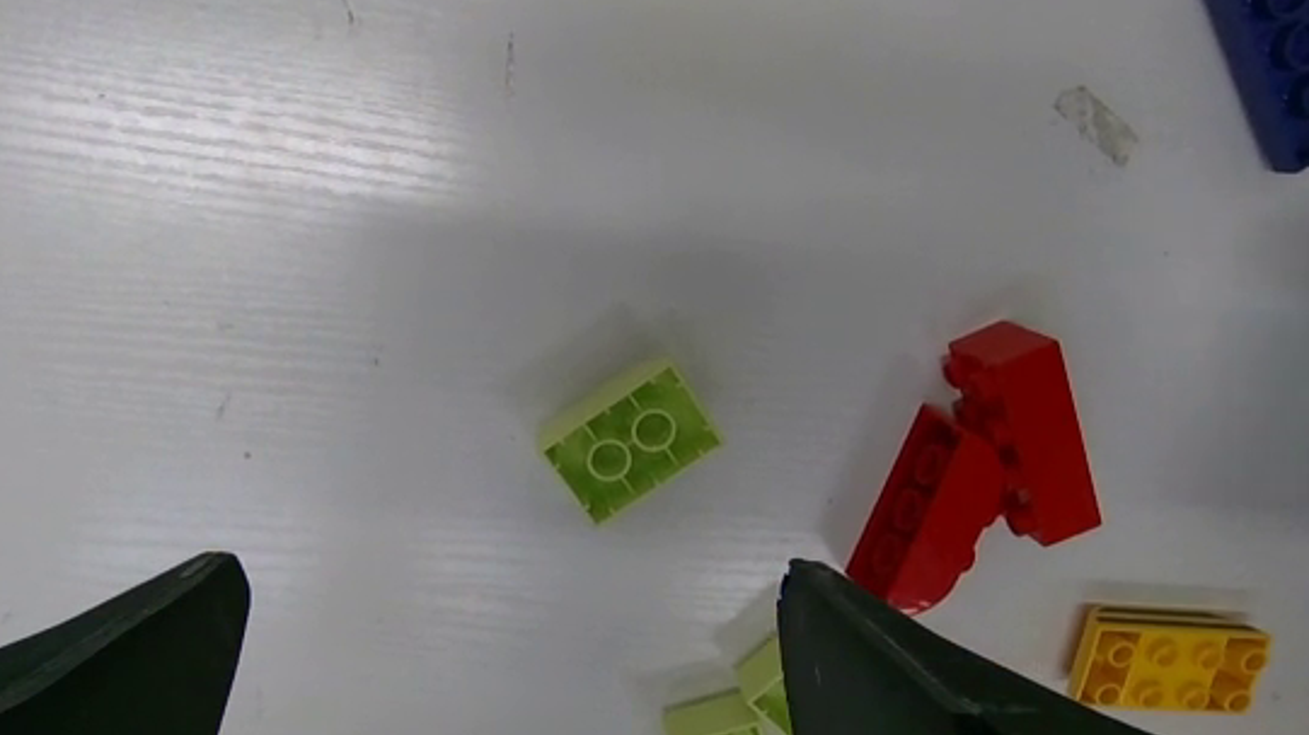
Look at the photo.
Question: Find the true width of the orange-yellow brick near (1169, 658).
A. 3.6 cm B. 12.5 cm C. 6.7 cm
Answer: A.

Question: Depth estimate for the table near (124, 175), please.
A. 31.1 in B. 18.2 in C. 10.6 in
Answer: C.

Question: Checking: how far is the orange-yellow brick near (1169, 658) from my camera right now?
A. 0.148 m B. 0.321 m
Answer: B.

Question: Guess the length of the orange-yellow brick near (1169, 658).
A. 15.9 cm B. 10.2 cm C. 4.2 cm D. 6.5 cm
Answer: D.

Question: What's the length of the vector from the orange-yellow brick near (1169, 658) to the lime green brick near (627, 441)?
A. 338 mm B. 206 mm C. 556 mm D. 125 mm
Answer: B.

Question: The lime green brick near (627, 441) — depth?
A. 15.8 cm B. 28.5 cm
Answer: B.

